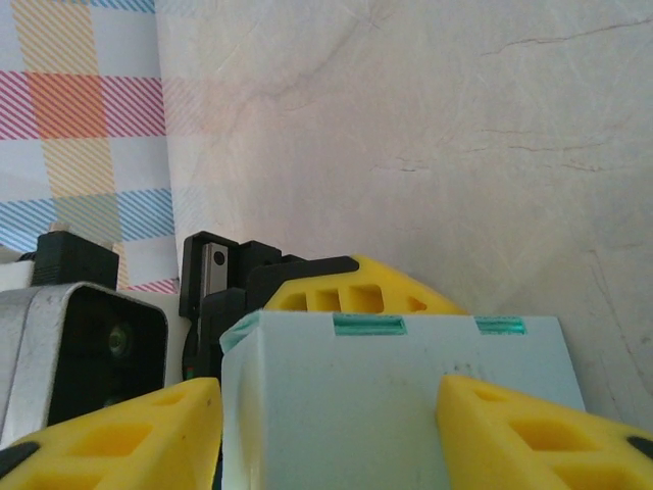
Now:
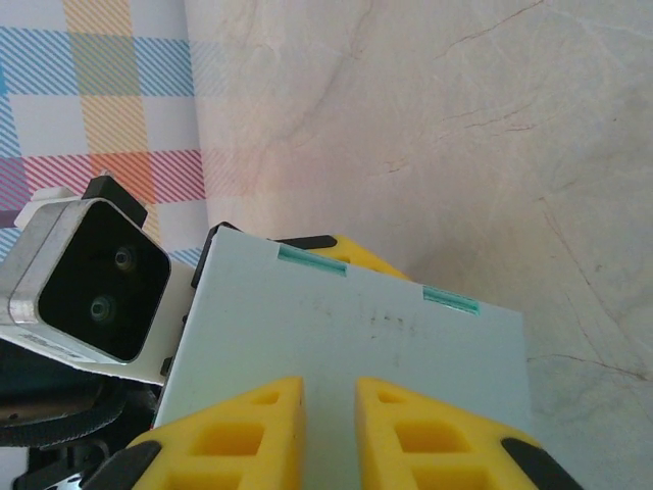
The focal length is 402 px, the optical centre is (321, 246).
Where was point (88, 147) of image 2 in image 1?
[24, 64]
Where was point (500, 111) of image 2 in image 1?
[559, 141]
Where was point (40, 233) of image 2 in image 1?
moved
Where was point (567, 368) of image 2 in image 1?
hidden
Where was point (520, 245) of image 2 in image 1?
[554, 291]
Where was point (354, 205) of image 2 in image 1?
[353, 194]
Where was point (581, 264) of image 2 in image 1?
[624, 331]
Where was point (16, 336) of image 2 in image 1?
out of view
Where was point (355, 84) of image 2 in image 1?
[371, 57]
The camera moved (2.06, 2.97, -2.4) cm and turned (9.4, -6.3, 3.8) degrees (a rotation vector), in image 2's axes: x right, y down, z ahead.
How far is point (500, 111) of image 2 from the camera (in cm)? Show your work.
Same point in image 1: (559, 141)
Lens distortion: small
Without the rotation = (559, 141) rotated by (-9.4, 6.3, -3.8) degrees = (608, 187)
Parallax in x = 608 - 500 = 108 px
Pixels from centre = 608 - 321 = 287 px
Depth = (focal length × move right - pixels from centre × move ahead) / parallax = (402 × 2.06 - 287 × (-2.4)) / 108 = (828.12 - (-688.8)) / 108 = 1516.92 / 108 = 14.0 cm
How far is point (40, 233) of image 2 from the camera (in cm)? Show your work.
Same point in image 1: it moved, so can't triangulate
Depth ≈ 11.7 cm
